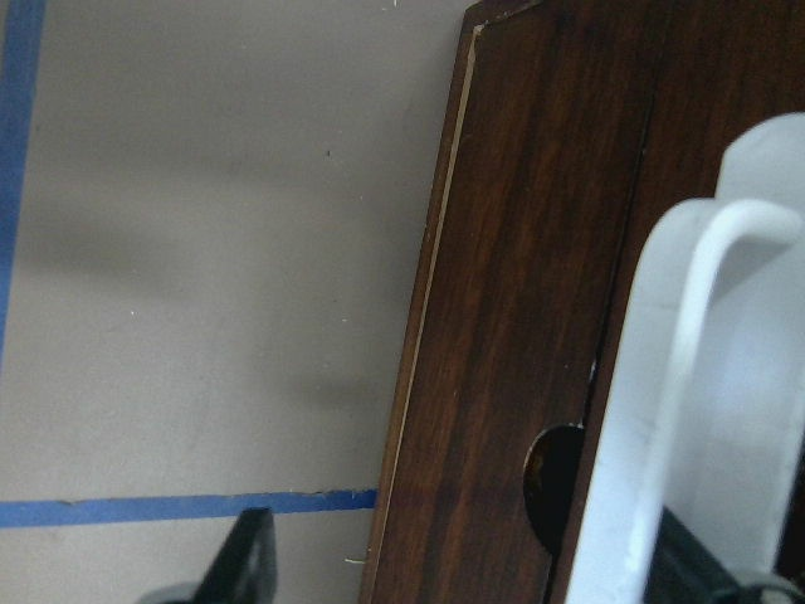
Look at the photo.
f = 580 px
how much do we translate the arm in the plane perpendicular to the gripper's axis to target the white bar handle @ (705, 378)
A) right by 2.1 inches, up by 1.8 inches
B) left by 2.1 inches, down by 1.8 inches
C) right by 2.1 inches, down by 1.8 inches
D) left by 2.1 inches, up by 1.8 inches
A) right by 2.1 inches, up by 1.8 inches
What's the depth of the white bar handle @ (705, 378) in this frame?
A) 8.4 inches
B) 3.0 inches
C) 5.0 inches
C) 5.0 inches
